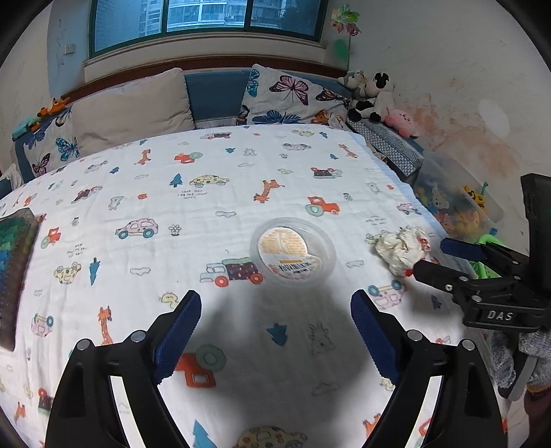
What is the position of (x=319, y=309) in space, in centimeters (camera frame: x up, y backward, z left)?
(-7.3, -17.1, -3.7)

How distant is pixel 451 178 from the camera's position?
59.7 cm

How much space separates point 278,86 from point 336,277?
1034 mm

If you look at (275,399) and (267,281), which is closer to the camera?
(275,399)

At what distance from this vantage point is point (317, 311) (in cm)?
17.0

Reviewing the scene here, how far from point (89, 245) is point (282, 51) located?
194.6cm

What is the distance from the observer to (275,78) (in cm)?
90.4

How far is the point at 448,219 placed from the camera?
2.142ft

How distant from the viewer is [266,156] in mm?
334

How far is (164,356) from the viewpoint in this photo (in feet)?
0.21

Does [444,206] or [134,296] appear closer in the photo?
[134,296]

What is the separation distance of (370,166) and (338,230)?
0.670ft

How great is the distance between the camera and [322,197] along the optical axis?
27.7cm

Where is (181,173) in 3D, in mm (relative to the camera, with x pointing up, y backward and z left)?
(73, -279, 133)

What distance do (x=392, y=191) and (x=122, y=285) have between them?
39.3 cm

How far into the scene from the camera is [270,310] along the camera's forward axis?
0.17 m

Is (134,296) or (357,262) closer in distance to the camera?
(134,296)

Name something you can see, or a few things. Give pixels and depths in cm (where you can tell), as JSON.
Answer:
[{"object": "clear toy bin", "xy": [460, 204]}, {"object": "dark patterned box", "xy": [10, 270]}, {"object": "cartoon-print bed sheet", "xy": [205, 207], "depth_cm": 23.7}, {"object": "round clear plastic cup", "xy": [292, 251]}, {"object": "wrapper", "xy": [402, 249], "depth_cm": 17.7}]
